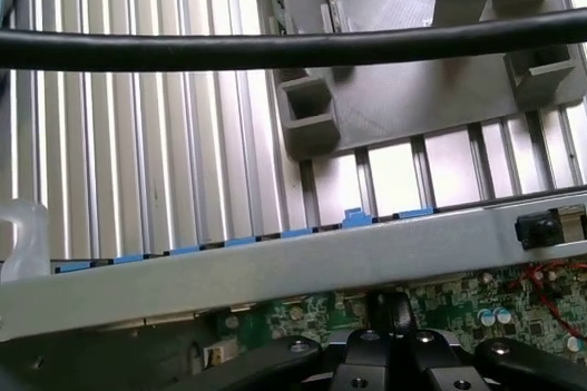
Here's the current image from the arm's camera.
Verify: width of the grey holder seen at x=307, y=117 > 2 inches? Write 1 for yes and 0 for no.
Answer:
0
